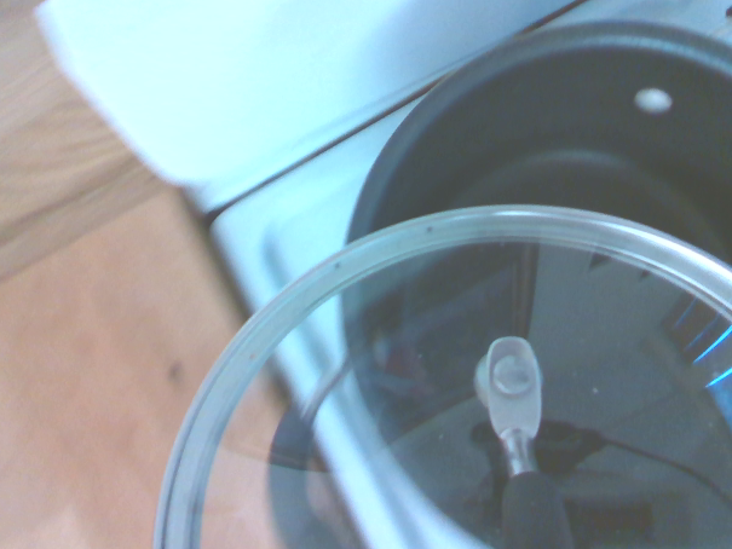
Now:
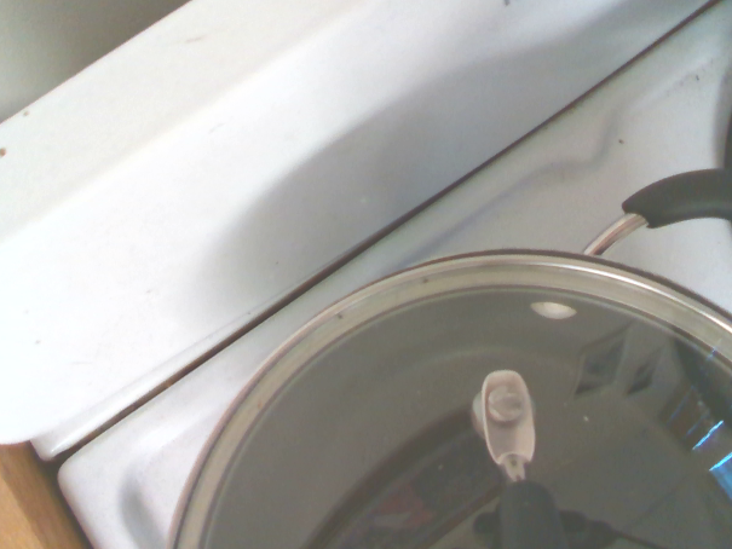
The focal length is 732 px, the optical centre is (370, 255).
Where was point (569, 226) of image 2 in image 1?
hidden
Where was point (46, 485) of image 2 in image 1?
[203, 231]
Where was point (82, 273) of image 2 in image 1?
[270, 26]
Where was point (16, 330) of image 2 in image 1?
[215, 69]
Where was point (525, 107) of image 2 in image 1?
out of view
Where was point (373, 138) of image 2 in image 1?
out of view
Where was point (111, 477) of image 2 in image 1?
[254, 230]
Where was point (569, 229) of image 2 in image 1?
hidden
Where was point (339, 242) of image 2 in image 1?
[456, 49]
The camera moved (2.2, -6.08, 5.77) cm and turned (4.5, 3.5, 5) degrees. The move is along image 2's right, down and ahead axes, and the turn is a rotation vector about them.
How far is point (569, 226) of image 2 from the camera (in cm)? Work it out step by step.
Match in image 1: hidden, so can't triangulate
Depth by eye ≈ 28.8 cm
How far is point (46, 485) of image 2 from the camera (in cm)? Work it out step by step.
Match in image 1: (203, 231)
Lens distortion: small
With the camera's turn undone = (203, 231) rotated by (-4.5, -3.5, -5) degrees = (156, 305)
Disparity in y = 305 - 485 = -180 px
Pixels from centre = 305 - 255 = 50 px
Depth = (focal length · move down - pixels from centre · move ahead) / disparity = (732 · (-6.08) - 50 · 5.77) / (-180) = (-4450.56 - 288.5) / (-180) = -4739.06 / (-180) = 26.3 cm
